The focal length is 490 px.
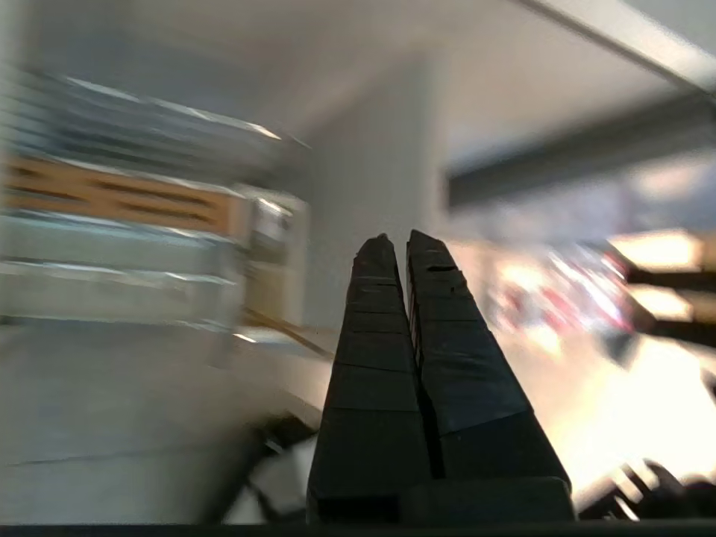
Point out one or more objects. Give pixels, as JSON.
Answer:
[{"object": "rack", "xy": [114, 198]}]

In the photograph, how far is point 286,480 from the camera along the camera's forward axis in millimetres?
884

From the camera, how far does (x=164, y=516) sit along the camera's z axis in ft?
3.271

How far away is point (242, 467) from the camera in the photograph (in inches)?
42.88

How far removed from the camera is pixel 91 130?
0.769 meters
